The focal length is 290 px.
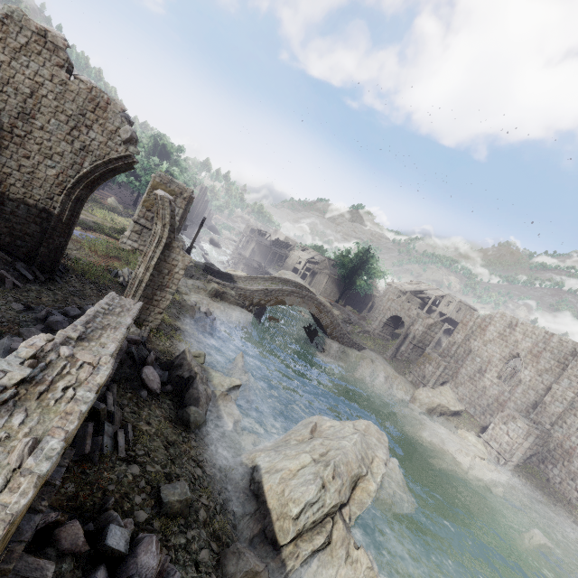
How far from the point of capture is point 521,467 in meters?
21.2

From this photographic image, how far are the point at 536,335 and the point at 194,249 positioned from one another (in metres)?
42.5

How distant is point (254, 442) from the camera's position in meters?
11.3

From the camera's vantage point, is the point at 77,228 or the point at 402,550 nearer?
the point at 402,550

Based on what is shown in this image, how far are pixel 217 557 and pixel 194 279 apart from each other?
21.1 meters

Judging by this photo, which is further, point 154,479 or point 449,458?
point 449,458

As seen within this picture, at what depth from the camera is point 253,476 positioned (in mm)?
8516

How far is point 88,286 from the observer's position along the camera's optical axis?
1258 centimetres

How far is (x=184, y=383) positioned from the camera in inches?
419

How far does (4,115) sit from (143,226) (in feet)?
38.9

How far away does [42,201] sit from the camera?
10180 mm

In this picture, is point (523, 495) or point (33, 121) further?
point (523, 495)

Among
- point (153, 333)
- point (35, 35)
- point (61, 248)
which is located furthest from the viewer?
point (153, 333)

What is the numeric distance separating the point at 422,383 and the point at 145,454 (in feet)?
92.9

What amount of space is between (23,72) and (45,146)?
206 cm

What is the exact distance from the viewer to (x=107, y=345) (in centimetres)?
516

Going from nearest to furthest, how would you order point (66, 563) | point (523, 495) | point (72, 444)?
point (66, 563) < point (72, 444) < point (523, 495)

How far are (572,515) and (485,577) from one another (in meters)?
11.5

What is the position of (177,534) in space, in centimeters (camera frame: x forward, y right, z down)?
(580, -224, 492)

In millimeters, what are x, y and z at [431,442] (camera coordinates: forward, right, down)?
(20375, 10028, 10792)

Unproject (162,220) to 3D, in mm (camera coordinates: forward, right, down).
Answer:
(11523, -5060, -2719)

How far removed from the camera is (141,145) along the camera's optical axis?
45969 millimetres

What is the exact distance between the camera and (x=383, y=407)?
23375 millimetres
